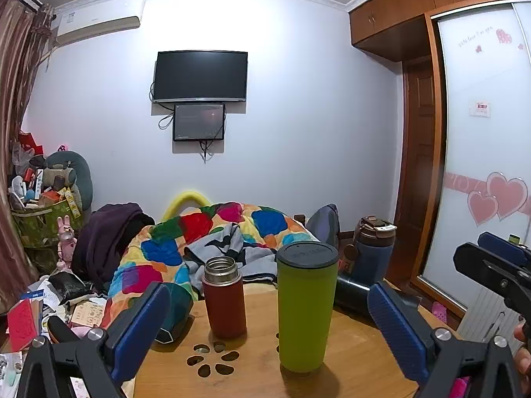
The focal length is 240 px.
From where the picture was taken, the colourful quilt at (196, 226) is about 0.947 m away.
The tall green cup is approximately 0.060 m in width.
